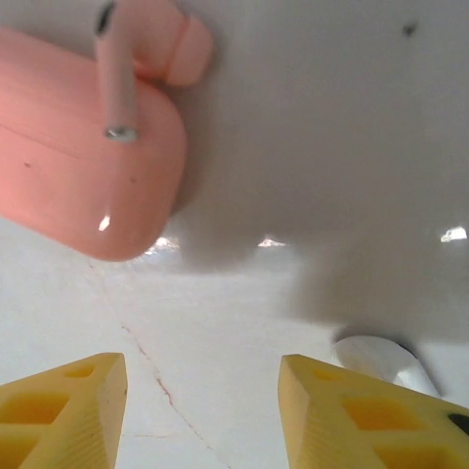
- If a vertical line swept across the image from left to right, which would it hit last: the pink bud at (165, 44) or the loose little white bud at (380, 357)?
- the loose little white bud
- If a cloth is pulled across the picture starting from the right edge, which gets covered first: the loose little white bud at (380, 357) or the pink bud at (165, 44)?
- the loose little white bud
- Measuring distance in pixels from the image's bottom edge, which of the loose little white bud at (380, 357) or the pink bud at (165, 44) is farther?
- the pink bud
